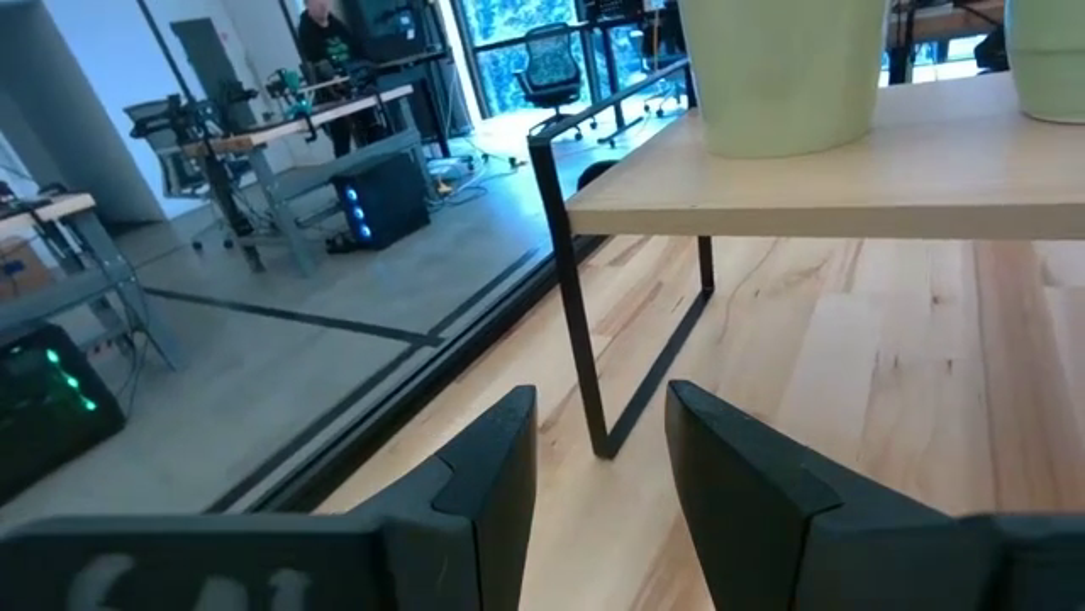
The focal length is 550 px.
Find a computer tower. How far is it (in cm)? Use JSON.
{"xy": [382, 192], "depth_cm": 327.8}
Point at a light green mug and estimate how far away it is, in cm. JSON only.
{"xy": [785, 53], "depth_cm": 22.7}
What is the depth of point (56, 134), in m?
4.883
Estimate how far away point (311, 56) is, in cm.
345.9
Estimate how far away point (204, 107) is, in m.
3.109
